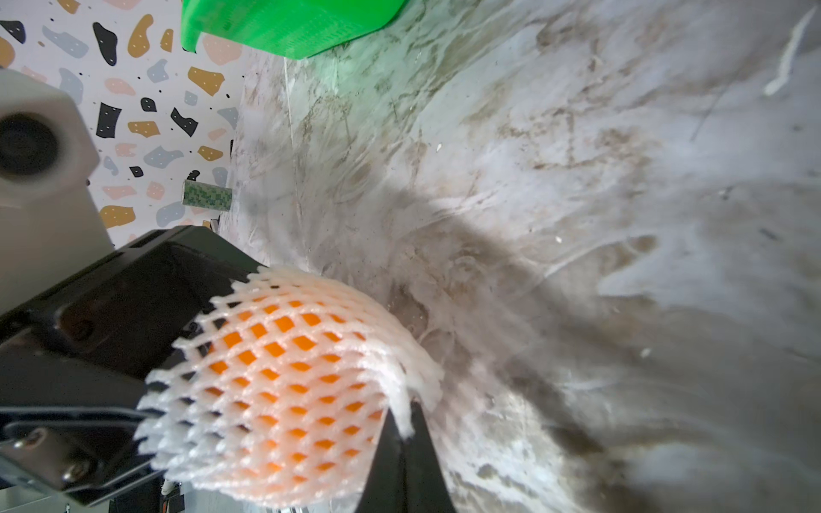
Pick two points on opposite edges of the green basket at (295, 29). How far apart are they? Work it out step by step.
Real span ~ 13.7 cm
Edge pixels: (181, 29), (378, 29)
Apparent span = 378 - 181 = 197 px
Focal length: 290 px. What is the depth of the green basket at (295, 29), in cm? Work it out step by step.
Distance from the camera = focal length * real span / apparent span = 290 * 13.7 / 197 = 20.2 cm
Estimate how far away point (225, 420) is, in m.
0.09
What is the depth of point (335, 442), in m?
0.09
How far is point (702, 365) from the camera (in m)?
0.08
